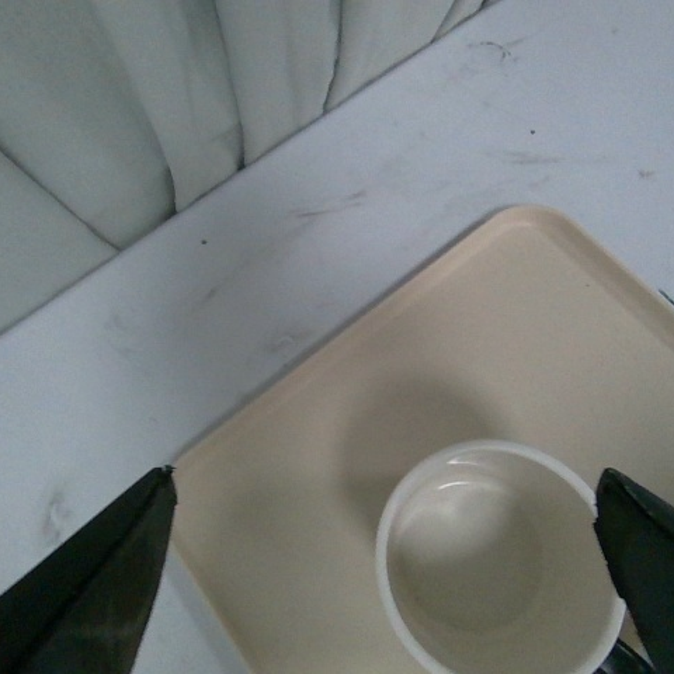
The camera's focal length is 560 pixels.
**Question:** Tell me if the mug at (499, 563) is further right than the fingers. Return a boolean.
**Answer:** True

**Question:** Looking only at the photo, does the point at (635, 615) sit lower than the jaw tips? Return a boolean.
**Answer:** True.

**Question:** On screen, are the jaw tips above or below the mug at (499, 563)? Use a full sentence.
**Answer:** The jaw tips appear above the mug at (499, 563) in the photo.

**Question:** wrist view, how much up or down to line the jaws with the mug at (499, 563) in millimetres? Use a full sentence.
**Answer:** In the gripper frame, the vertical correction needed to align with the mug at (499, 563) is 163 mm down.

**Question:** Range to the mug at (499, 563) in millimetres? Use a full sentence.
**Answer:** From the viewpoint of this photo, the mug at (499, 563) is 277 mm away.

